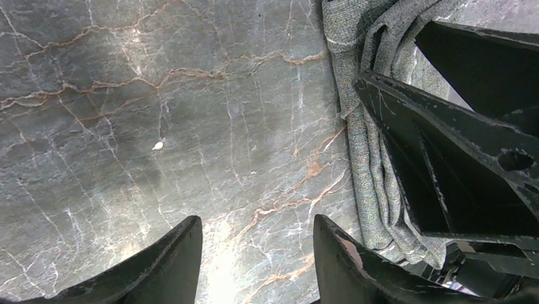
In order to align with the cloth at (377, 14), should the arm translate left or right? right
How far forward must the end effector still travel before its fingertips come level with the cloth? about 107 mm
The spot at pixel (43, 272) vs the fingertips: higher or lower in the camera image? lower
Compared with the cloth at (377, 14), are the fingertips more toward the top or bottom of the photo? bottom
